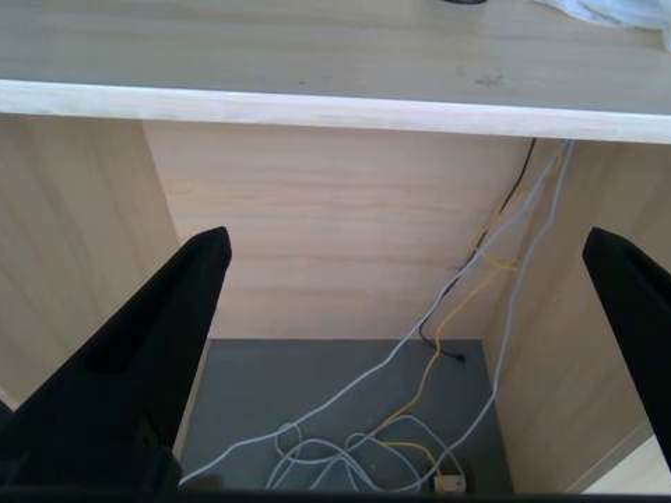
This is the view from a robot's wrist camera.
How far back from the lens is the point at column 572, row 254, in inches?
31.5

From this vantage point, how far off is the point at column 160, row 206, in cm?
93.7

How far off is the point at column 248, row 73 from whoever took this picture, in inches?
9.7

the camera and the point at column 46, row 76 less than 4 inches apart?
No

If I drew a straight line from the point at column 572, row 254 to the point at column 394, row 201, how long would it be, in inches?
13.9

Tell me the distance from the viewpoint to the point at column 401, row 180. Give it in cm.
91.4

